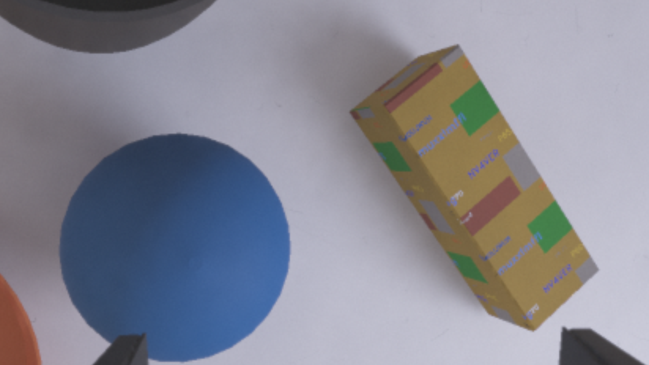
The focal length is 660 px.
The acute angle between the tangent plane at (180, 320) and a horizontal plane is 26°.
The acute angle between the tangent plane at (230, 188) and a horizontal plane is 39°.
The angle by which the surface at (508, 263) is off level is 0°.
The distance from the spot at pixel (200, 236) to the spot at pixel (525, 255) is 12.8 cm.
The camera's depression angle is 70°.
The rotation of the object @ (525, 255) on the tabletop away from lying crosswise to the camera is 53°.
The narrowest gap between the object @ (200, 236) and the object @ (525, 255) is 4.7 cm.
